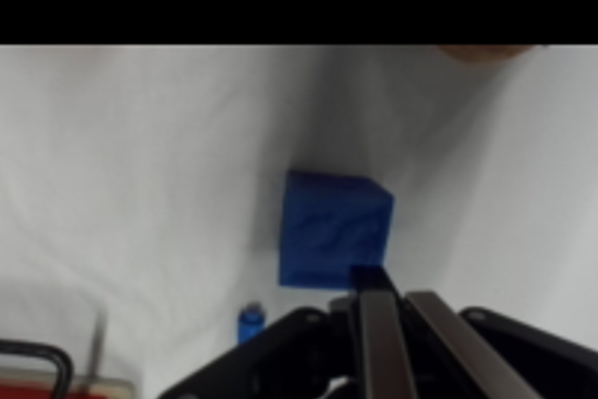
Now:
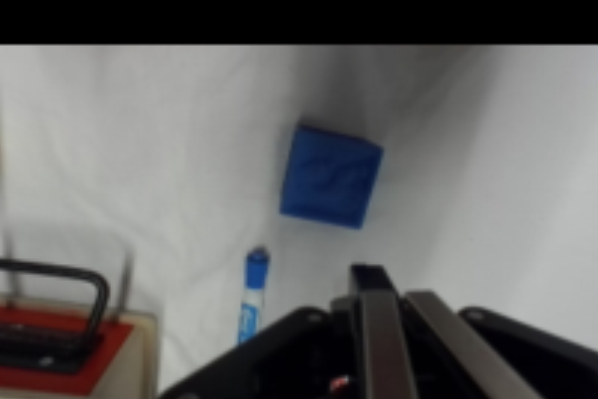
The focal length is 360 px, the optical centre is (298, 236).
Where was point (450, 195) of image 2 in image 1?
[469, 242]
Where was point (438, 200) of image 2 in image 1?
[455, 249]
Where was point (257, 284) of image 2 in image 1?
hidden
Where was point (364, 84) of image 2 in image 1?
[370, 122]
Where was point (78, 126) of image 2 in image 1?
[37, 173]
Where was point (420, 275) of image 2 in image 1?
hidden
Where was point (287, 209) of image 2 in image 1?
[285, 279]
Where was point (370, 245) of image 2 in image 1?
hidden
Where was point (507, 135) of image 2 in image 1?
[532, 175]
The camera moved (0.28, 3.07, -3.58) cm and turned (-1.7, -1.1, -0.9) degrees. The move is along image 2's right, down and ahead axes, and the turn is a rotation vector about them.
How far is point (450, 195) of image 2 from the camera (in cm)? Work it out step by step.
In image 1: (469, 242)
Lens distortion: small
Corrected for the turn = (469, 242) rotated by (1.7, 1.1, 0.9) degrees = (477, 234)
Disparity in y = 234 - 195 = 39 px
Pixels from centre = 234 - 236 = -2 px
Depth = (focal length · move down - pixels from centre · move ahead) / disparity = (360 · 3.07 - (-2) · (-3.58)) / 39 = (1105.2 - 7.16) / 39 = 1098.04 / 39 = 28.2 cm
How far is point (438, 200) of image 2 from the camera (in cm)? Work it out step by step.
In image 1: (455, 249)
Lens distortion: small
Corrected for the turn = (455, 249) rotated by (1.7, 1.1, 0.9) degrees = (463, 241)
Disparity in y = 241 - 200 = 41 px
Pixels from centre = 241 - 236 = 5 px
Depth = (focal length · move down - pixels from centre · move ahead) / disparity = (360 · 3.07 - 5 · (-3.58)) / 41 = (1105.2 - (-17.9)) / 41 = 1123.1 / 41 = 27.4 cm
